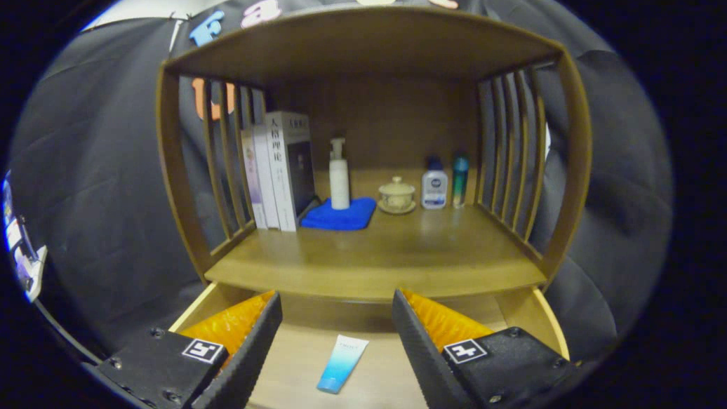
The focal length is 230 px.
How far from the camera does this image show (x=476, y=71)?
1.089ft

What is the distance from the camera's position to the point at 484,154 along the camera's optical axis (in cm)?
46.7

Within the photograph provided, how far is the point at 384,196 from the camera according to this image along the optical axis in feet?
1.644

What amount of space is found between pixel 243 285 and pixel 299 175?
0.283 metres

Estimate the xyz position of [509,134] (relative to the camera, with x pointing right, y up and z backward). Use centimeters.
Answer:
(27.2, 14.5, -32.9)

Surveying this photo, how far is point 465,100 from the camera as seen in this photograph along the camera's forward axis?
45.4cm

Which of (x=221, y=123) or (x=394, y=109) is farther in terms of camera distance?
(x=394, y=109)

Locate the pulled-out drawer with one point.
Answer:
[377,397]

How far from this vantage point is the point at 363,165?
545 millimetres

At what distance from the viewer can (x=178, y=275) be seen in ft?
2.776

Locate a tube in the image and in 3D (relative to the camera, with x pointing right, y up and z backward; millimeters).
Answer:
(342, 363), at (-23, -262, -243)

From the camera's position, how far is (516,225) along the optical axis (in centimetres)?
34.1

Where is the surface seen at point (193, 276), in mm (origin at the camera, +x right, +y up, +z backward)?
(-941, -474, -934)

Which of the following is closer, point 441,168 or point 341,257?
point 341,257

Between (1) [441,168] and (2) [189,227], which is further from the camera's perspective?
(1) [441,168]

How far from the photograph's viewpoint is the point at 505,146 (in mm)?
368

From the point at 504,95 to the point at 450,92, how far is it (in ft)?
0.560

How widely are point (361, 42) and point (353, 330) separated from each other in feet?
1.656

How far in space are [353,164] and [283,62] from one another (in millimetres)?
324
